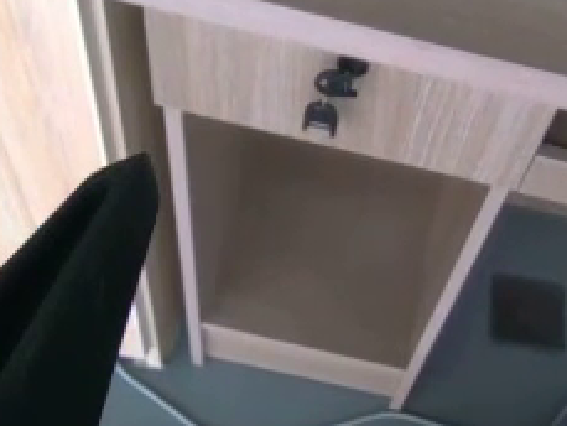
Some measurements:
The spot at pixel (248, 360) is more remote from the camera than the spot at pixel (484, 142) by 0.548 m.
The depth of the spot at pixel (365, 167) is 1.186 m.
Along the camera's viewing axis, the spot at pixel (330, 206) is 1.147 m out.
